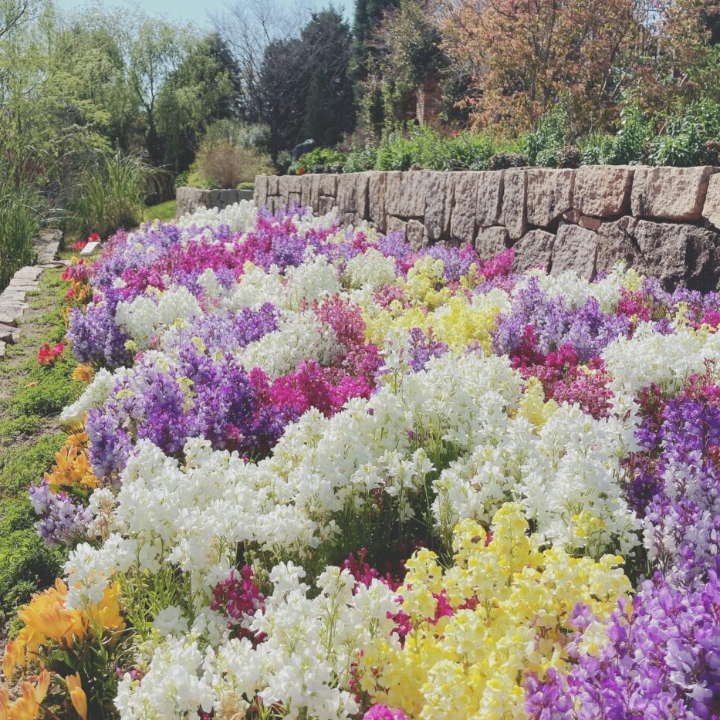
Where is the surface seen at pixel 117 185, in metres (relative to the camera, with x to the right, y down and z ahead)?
(-5.18, -3.73, 14.94)

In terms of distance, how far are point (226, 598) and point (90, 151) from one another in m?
18.1

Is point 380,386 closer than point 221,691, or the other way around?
point 221,691

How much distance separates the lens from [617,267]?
5.22m

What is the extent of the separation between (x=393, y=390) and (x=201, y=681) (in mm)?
1848

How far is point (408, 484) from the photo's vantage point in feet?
8.64

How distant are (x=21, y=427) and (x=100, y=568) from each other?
2903 mm

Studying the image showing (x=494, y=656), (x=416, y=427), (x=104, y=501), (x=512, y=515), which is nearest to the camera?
(x=494, y=656)

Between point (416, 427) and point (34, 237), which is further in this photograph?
point (34, 237)

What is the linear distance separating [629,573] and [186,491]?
158cm

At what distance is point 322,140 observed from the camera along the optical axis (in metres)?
25.6

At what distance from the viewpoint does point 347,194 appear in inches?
403

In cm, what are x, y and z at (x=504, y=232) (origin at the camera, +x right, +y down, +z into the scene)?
(140, -123, 680)

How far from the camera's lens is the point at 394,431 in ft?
9.69

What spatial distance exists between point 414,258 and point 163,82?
24319 mm

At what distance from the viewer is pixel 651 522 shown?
7.19 feet

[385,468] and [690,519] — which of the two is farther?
[385,468]

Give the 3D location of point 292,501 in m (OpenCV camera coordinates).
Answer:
(-0.27, 0.56, 2.77)

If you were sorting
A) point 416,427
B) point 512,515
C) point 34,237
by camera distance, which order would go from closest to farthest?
1. point 512,515
2. point 416,427
3. point 34,237

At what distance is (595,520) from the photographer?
2.14m

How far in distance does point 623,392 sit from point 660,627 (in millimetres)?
1944

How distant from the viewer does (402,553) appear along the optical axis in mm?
2778

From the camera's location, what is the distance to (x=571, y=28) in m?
9.73
